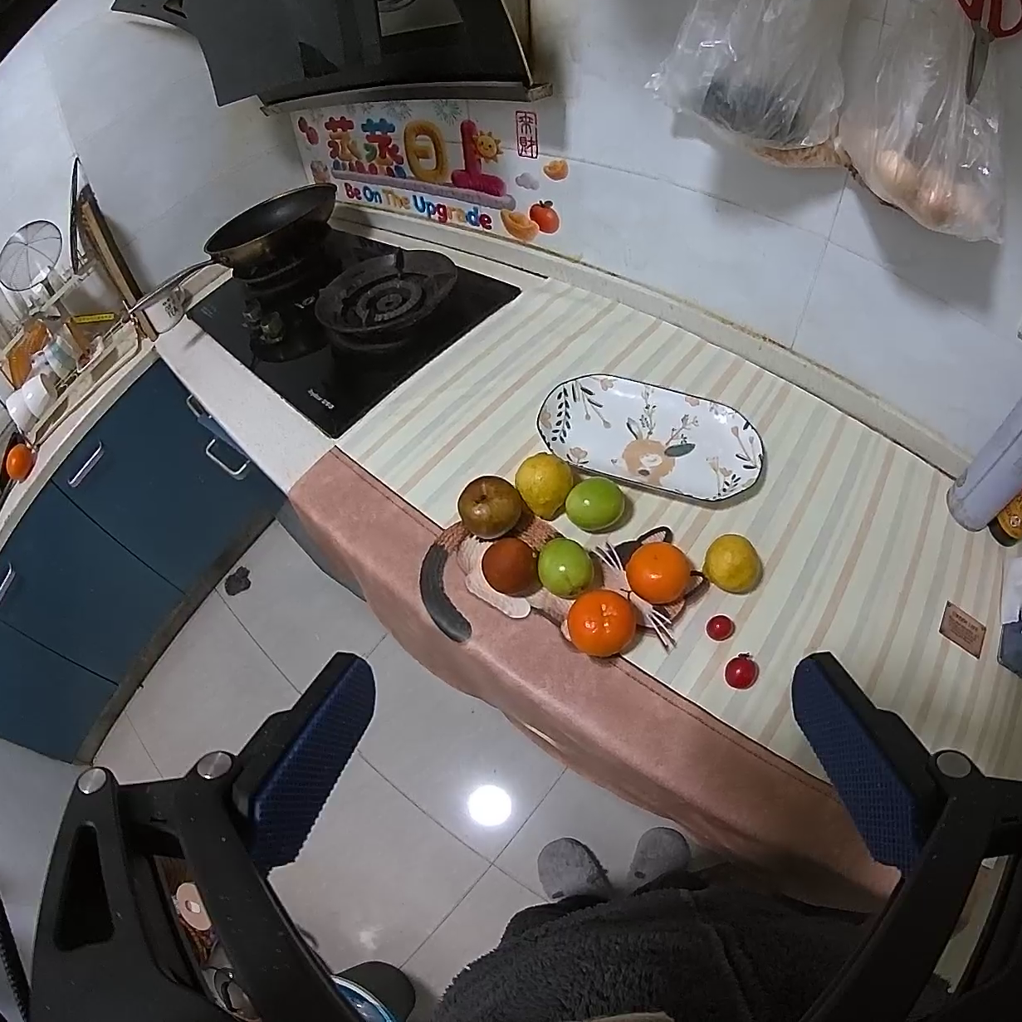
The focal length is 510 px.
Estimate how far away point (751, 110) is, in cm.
35.4
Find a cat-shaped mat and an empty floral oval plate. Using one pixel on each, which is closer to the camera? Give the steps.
Cat-shaped mat: pixel (513, 607), depth ≈ 50.9 cm
Empty floral oval plate: pixel (711, 425), depth ≈ 62.8 cm
Comparison: 50.9 < 62.8
Answer: cat-shaped mat
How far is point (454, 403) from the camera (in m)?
0.662
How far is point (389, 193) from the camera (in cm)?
89.0
